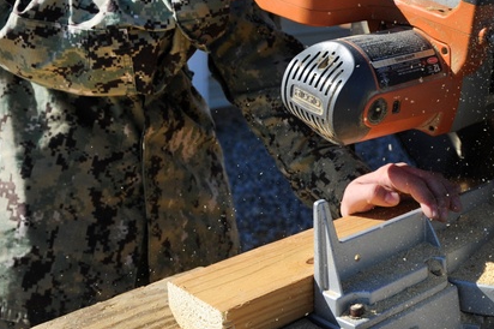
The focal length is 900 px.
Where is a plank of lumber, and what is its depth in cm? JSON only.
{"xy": [252, 291], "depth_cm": 89.3}
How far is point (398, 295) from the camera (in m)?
0.940
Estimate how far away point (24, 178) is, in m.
1.276
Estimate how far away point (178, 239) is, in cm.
141.9
